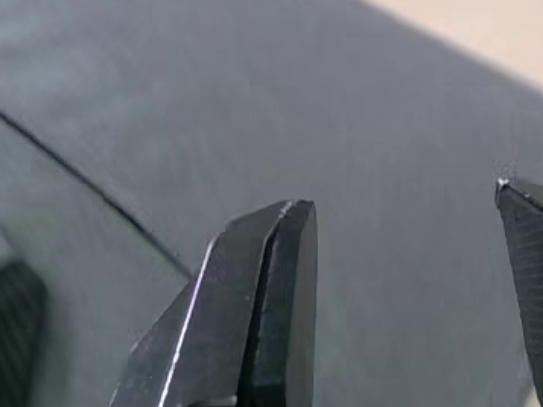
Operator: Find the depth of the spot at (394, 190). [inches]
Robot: Roughly 9.3 in from the viewpoint.
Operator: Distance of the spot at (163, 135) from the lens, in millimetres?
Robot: About 248 mm from the camera.
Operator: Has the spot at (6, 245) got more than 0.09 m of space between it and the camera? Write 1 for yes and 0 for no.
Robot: 1
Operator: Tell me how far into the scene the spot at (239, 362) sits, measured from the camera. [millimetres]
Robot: That's 62 mm.
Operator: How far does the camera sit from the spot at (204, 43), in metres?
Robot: Somewhere near 0.280 m.
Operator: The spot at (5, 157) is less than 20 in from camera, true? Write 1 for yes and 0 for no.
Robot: 1
